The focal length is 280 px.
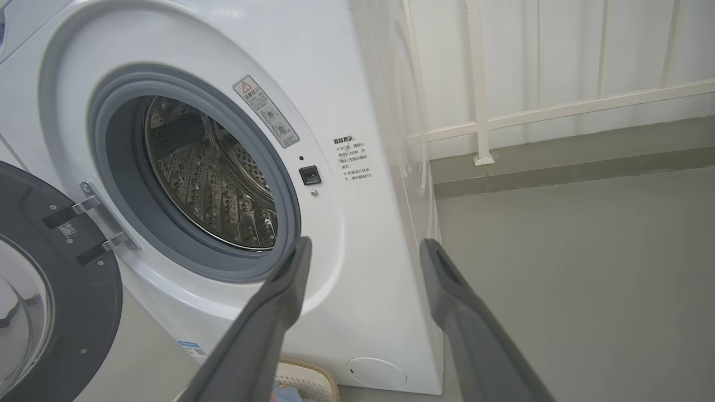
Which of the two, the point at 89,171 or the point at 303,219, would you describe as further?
the point at 89,171

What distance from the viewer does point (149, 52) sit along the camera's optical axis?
0.923 ft

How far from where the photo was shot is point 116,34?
0.28m

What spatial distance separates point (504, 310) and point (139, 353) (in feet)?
3.25

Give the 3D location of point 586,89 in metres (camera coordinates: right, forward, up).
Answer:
(0.738, 0.855, 0.358)

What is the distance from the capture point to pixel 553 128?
100.7cm

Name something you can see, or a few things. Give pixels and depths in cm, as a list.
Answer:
- white railing (480, 111): 93.6 cm

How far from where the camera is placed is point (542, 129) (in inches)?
40.05

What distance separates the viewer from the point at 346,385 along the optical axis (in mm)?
517

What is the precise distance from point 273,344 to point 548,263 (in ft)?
2.55

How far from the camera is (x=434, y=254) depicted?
0.308 feet

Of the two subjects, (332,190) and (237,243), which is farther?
(237,243)

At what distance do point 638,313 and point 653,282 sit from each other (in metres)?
0.10

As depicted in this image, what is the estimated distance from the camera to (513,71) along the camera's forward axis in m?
0.88

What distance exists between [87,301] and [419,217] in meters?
0.53

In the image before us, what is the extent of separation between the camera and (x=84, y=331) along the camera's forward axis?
0.42m

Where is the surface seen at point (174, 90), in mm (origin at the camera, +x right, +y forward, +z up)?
(-197, 294, 121)

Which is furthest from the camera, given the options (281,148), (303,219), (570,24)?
(570,24)
